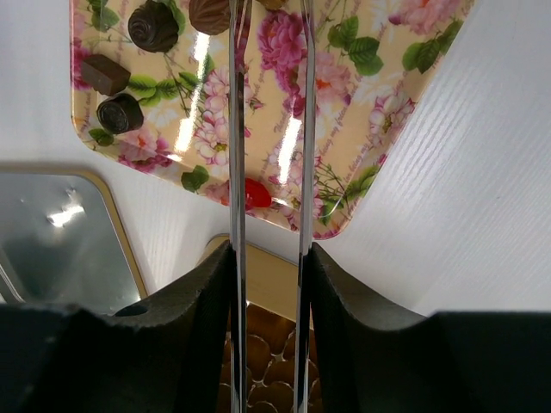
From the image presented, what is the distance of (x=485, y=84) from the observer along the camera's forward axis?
192 mm

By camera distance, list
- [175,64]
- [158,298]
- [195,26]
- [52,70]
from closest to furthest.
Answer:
[158,298], [195,26], [175,64], [52,70]

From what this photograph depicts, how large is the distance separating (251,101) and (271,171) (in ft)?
0.167

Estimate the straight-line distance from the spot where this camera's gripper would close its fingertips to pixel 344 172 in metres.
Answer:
0.107

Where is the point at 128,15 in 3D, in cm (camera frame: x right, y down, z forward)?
(-9.3, -12.0, 20.9)

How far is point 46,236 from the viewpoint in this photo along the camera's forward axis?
1.081ft

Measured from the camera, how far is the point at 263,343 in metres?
0.277

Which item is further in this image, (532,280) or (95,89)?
(532,280)

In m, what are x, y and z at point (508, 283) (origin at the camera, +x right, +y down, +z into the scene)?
(0.177, 0.059, 0.255)

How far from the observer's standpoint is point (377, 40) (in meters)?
0.190

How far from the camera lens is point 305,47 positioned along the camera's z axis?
0.650ft

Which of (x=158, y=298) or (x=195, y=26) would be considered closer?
(x=158, y=298)

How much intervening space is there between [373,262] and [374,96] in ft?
0.430

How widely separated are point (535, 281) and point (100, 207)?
0.356 meters

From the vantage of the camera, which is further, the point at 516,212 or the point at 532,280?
the point at 532,280

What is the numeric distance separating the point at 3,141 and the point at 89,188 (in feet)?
0.268

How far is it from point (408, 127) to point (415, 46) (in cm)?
4.8

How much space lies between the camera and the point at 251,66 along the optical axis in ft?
0.687

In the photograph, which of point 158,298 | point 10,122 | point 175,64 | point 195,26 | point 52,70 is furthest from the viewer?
point 10,122

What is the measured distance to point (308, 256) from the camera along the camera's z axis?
12.8 cm

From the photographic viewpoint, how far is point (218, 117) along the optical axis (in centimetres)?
23.1

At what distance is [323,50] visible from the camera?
0.648 ft

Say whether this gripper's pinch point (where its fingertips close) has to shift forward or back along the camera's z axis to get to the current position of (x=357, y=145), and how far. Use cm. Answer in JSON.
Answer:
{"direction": "forward", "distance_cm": 7.3}

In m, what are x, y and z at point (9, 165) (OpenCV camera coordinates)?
(-0.235, -0.036, 0.294)

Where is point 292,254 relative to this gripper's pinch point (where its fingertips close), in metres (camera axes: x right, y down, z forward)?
(0.016, 0.022, 0.133)

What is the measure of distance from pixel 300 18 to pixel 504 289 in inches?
9.71

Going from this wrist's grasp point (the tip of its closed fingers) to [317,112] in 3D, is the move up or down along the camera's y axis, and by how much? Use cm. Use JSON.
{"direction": "up", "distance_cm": 7.9}
